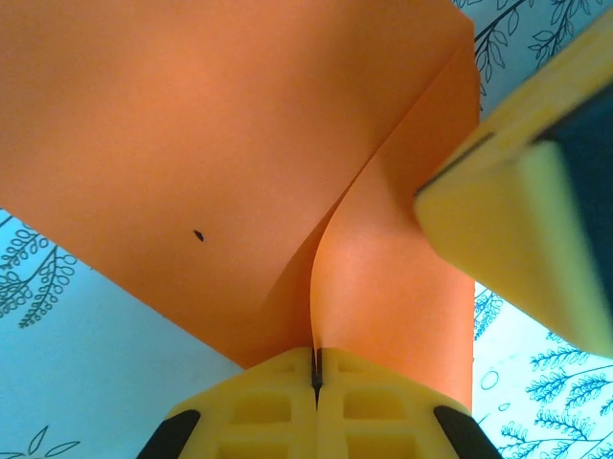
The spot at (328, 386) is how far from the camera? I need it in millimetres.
roughly 71 millimetres
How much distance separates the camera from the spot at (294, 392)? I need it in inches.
roughly 2.7 inches
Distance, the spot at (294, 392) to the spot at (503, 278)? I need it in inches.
roughly 1.7 inches
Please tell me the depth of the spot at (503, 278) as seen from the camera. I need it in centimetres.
roughly 6.5 centimetres
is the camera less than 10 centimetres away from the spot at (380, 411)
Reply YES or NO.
YES
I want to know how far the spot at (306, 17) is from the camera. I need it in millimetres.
roughly 80 millimetres
